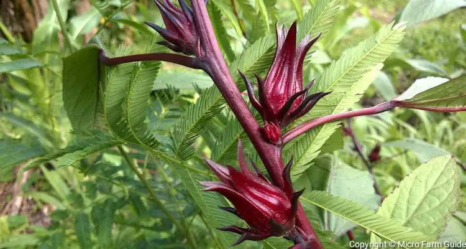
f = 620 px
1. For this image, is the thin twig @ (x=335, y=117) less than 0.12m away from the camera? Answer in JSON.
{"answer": false}
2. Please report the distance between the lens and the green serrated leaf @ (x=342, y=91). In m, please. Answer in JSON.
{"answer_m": 0.290}
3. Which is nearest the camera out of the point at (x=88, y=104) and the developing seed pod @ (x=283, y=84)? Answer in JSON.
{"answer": "developing seed pod @ (x=283, y=84)"}
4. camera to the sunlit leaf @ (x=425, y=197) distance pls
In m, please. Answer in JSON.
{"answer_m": 0.321}
